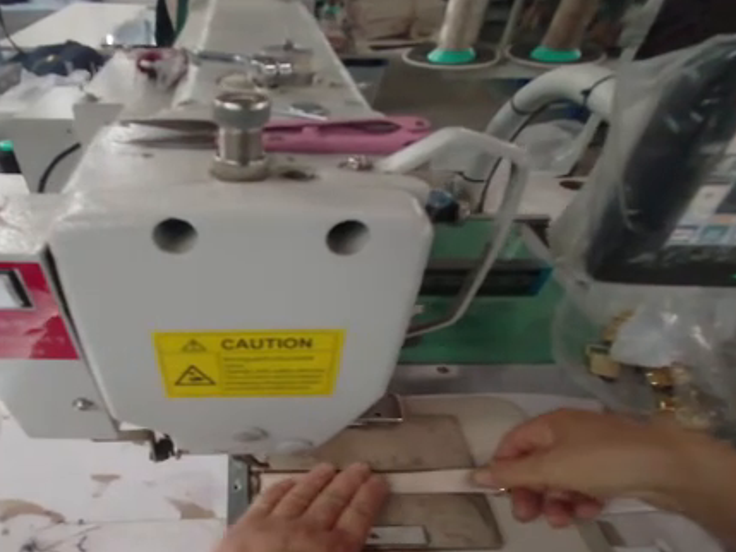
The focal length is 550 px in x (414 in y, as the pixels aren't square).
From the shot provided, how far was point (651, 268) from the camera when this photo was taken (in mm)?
339

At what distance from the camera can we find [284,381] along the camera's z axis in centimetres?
19.1

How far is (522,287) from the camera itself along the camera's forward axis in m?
0.571

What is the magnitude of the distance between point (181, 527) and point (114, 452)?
88 mm

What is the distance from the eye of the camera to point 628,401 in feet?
1.511

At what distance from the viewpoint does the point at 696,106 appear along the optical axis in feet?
0.974

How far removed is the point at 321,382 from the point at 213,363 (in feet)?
0.133

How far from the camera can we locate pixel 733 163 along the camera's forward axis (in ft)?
1.054

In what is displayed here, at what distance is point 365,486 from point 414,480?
39mm

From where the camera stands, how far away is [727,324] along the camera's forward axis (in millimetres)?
453

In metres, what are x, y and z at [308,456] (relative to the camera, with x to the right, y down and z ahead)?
(-0.037, 0.157, 0.336)

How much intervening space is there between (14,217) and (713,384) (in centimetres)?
43.3

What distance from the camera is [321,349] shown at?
18.3 centimetres

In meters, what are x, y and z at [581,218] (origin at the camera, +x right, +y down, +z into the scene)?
(0.108, -0.034, 0.348)

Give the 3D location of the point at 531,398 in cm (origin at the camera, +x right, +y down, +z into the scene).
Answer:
(12.7, 13.2, 45.1)

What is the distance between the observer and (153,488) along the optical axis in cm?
30.0
